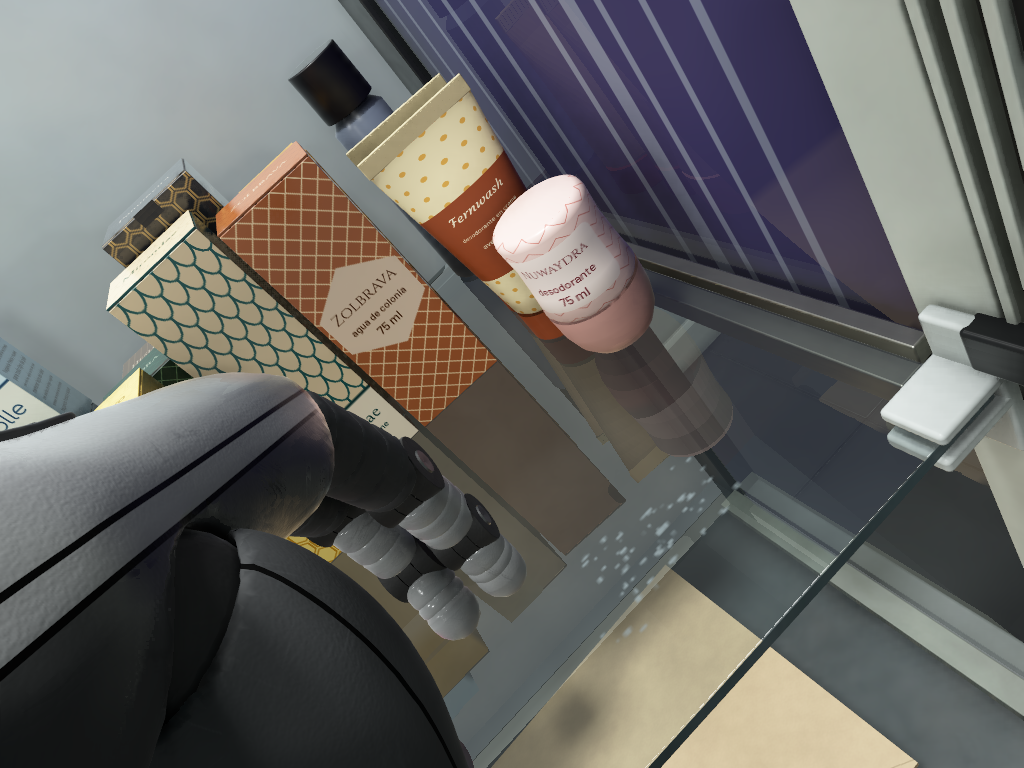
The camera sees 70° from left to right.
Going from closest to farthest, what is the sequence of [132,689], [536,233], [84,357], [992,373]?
[132,689] < [992,373] < [536,233] < [84,357]

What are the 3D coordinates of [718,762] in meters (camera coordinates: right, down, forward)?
(0.158, 0.289, 0.564)

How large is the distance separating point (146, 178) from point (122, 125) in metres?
0.034

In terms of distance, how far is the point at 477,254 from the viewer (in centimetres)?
38.8

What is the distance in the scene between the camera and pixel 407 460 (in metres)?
0.165

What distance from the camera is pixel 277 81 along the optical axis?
1.616 ft

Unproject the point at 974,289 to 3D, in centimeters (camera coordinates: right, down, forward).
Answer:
(14.5, -3.0, 23.1)

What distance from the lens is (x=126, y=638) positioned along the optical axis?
2.54 inches

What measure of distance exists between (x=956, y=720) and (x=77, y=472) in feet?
2.092

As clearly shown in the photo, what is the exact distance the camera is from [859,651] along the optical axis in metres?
0.607

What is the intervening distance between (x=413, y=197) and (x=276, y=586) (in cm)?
31.4

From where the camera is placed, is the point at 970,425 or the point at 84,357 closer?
the point at 970,425

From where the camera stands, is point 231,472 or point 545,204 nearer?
point 231,472

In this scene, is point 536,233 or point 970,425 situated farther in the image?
point 536,233

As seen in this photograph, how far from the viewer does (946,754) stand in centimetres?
52.8

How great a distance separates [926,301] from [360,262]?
26.5 cm

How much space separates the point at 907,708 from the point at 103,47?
718 millimetres

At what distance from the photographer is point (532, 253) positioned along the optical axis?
1.090 feet

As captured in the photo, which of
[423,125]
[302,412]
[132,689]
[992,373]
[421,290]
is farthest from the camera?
[421,290]

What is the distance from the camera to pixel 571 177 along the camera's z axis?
343 mm

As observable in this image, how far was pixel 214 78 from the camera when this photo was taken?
476mm

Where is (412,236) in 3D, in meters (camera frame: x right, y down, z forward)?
(-0.077, -0.114, 0.569)

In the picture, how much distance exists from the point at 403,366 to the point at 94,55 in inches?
10.54
